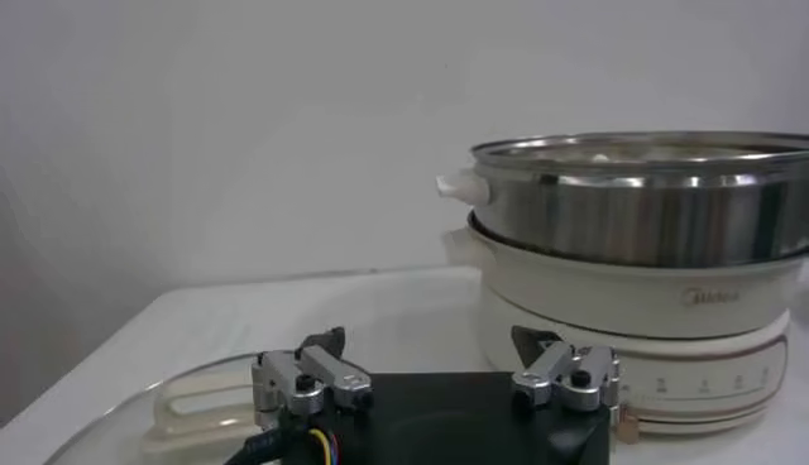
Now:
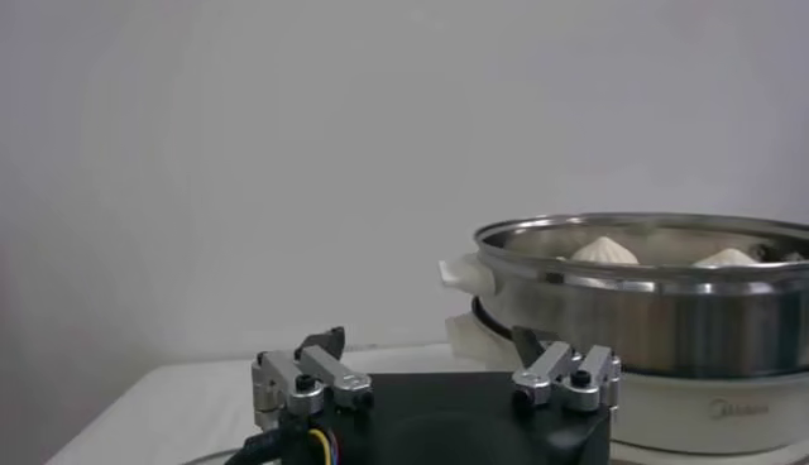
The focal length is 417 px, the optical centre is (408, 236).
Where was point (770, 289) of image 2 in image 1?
[754, 181]
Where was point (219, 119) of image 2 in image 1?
[210, 40]
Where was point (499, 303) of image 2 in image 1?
[494, 211]
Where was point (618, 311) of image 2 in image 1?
[608, 207]
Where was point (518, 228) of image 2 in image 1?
[515, 148]
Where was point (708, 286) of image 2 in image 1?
[695, 179]
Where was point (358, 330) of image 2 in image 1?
[357, 256]
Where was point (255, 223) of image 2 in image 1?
[253, 149]
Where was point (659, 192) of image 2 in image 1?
[658, 118]
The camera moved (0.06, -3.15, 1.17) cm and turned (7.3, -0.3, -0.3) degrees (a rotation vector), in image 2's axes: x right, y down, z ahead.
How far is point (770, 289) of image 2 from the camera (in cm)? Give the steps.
Match in image 1: (754, 181)
Lens distortion: small
Corrected for the turn = (754, 181) rotated by (-7.3, 0.3, 0.3) degrees = (755, 236)
Disparity in y = 236 - 289 = -53 px
Pixels from centre = 236 - 236 = 0 px
Depth = (focal length * move down - pixels from centre * move ahead) / disparity = (417 * (-3.15) - 0 * 1.17) / (-53) = (-1313.55 - 0) / (-53) = -1313.55 / (-53) = 24.8 cm
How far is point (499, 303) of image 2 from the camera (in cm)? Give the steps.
Match in image 1: (494, 211)
Lens distortion: small
Corrected for the turn = (494, 211) rotated by (-7.3, 0.3, 0.3) degrees = (496, 265)
Disparity in y = 265 - 303 = -38 px
Pixels from centre = 265 - 236 = 29 px
Depth = (focal length * move down - pixels from centre * move ahead) / disparity = (417 * (-3.15) - 29 * 1.17) / (-38) = (-1313.55 - 33.93) / (-38) = -1347.48 / (-38) = 35.5 cm
